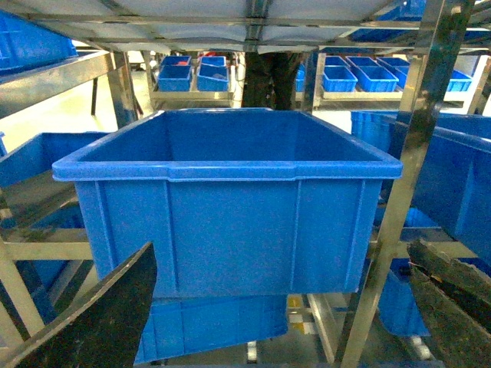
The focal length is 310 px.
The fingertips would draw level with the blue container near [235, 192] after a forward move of 190 millimeters.
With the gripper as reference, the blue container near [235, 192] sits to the left.
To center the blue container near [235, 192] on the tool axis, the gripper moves 23 millimeters left and 87 millimeters down.
